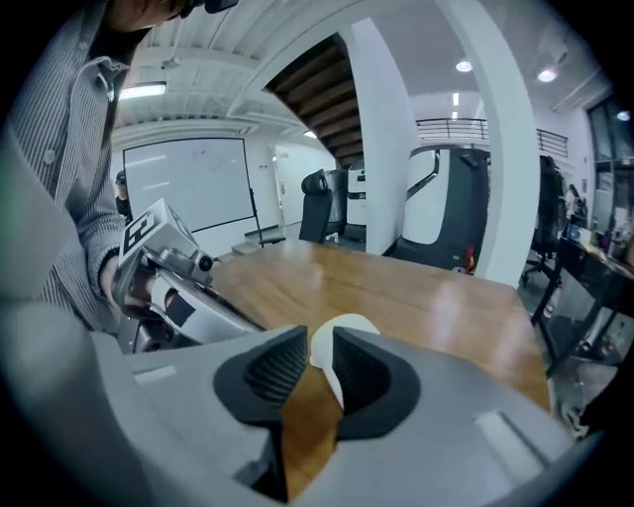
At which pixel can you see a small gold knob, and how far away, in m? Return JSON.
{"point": null, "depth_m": null}
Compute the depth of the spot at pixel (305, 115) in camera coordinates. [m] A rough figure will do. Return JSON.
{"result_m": 2.0}
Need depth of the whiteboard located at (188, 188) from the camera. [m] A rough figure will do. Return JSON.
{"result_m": 1.1}
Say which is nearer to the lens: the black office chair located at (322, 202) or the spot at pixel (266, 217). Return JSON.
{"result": "black office chair located at (322, 202)"}
